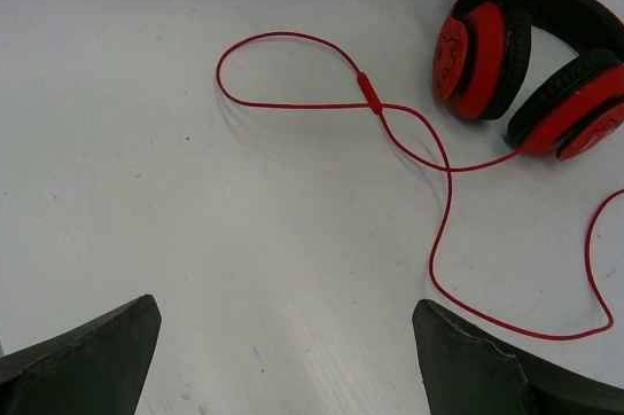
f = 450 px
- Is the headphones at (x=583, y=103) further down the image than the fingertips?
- No.
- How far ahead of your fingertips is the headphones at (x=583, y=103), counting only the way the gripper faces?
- Something like 20.9 cm.
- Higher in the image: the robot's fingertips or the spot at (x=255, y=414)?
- In the image, the robot's fingertips appear higher than the spot at (x=255, y=414).
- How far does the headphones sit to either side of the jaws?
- 20.6 cm right or so.
